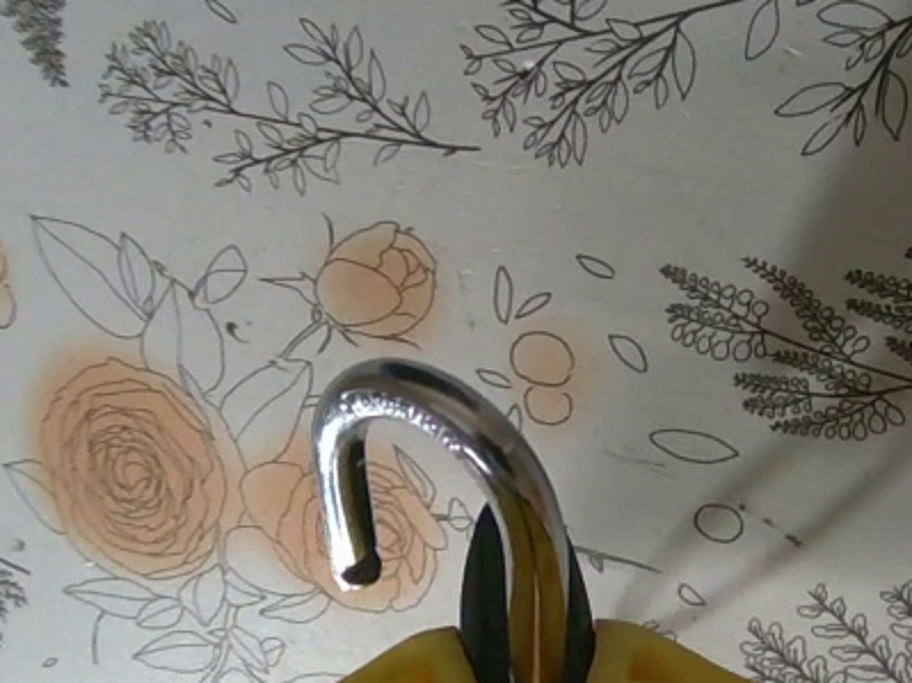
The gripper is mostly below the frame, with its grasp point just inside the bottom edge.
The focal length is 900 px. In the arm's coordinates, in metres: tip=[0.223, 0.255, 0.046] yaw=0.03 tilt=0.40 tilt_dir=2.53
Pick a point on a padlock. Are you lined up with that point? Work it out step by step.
Padlock: at (520, 515)
Going straight down, the gripper lands at: (603, 547)
Gap right in the image ≈ 0.002 m
Gap up in the image ≈ 0.021 m
Image right, in the arm's axes = (cos(yaw), sin(yaw)) = (cos(0.03), sin(0.03)) = (1.000, 0.030)
Image up, in the arm's axes = (-sin(yaw), cos(yaw)) = (-0.030, 1.000)
Move = gap right × image right + gap up × image up = 0.002 × (1.000, 0.030) + 0.021 × (-0.030, 1.000) = (0.001, 0.021) m
New position = tip + move = (0.223, 0.255) + (0.001, 0.021) = (0.224, 0.276) m
Length of the move = √(0.001² + 0.021²) = 0.021 m
Lined up (within 0.02 m)? 0.021 ≥ 0.02, so no
